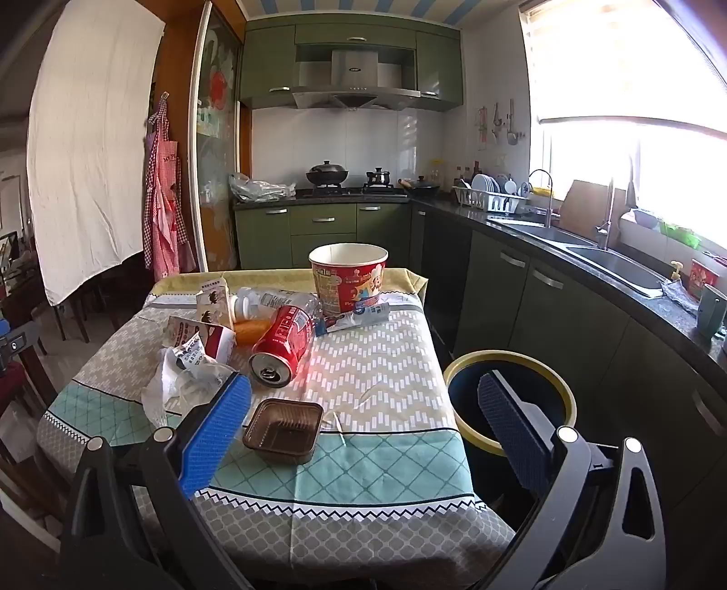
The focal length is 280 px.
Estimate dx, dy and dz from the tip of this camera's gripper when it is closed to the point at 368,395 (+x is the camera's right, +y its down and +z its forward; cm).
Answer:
(0.7, 7.6, 18.7)

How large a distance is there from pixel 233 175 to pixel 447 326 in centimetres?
170.5

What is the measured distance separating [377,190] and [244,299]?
180.5 centimetres

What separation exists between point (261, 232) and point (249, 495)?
188.5 centimetres

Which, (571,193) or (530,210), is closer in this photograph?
(571,193)

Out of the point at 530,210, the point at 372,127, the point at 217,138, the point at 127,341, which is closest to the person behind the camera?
the point at 127,341

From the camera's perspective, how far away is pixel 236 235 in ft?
6.261

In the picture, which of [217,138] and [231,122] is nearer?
[217,138]

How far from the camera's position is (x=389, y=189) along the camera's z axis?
2.001 m

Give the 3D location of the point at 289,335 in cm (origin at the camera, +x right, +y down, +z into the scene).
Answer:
(-8.6, 4.3, 32.7)

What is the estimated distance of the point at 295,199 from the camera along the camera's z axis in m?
1.841

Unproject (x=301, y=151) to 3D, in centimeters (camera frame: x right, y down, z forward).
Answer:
(-50.2, -124.6, 208.9)

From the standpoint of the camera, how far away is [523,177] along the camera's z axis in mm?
1366

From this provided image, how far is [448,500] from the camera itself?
18.7cm

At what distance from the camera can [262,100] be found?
164.8cm

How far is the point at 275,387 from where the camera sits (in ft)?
1.016

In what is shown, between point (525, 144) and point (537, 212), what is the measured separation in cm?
50.2

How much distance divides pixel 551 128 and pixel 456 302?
122.0 centimetres

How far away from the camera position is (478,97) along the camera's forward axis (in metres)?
1.584

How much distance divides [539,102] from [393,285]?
1603 mm

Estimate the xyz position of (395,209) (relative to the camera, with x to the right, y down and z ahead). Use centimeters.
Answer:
(24.5, -63.6, 189.4)

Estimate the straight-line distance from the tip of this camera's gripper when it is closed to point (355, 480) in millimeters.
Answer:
151

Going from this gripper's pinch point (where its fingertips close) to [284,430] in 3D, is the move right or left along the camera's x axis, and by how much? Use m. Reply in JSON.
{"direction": "left", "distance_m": 0.079}

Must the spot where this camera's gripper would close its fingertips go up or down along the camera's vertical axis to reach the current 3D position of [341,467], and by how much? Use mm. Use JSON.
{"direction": "down", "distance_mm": 119}

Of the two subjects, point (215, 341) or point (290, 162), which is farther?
point (290, 162)

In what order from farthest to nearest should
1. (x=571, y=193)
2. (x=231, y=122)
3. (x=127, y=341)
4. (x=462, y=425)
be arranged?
(x=231, y=122), (x=571, y=193), (x=127, y=341), (x=462, y=425)

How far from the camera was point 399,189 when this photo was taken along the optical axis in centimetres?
203.6
